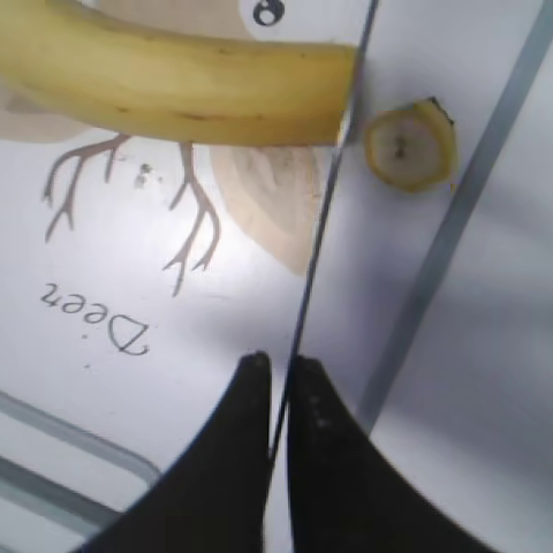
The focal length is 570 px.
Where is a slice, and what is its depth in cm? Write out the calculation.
Position in the image: (409, 145)
Edges: (366, 161), (455, 135)
Size in the image = √((455 − 366)² + (161 − 135)²) = 93 px
Physical size ≈ 3.4 cm
Distance from the camera = focal length × physical size / size in the image = 570 × 3.4 / 93 = 20.8 cm
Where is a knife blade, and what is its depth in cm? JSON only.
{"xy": [324, 217], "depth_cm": 21.8}
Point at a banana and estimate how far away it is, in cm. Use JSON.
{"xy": [139, 75], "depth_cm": 17.5}
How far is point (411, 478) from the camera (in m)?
0.229
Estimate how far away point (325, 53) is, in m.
0.176
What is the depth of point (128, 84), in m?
0.176
